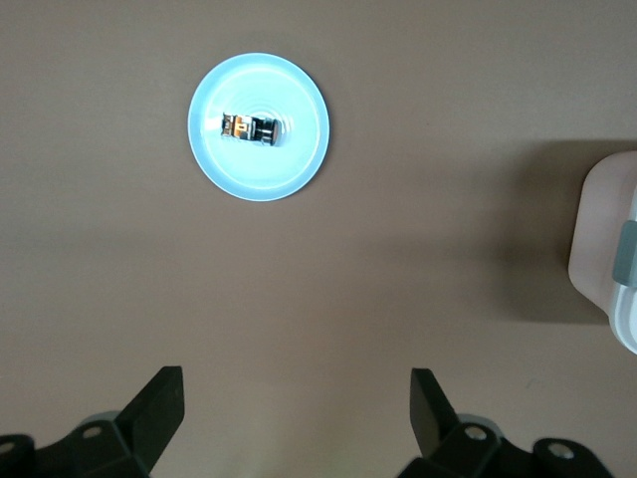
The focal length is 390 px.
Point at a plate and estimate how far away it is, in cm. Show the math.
Position in the image: (260, 85)
Edges: (258, 53), (258, 200)
Size in pixels = 200 - 53 = 147 px
Real size ~ 18.5 cm
Distance = focal length * real size / size in pixels = 390 * 18.5 / 147 = 49.1 cm
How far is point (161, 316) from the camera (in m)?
0.592
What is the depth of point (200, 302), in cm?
58.3
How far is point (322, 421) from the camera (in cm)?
62.4
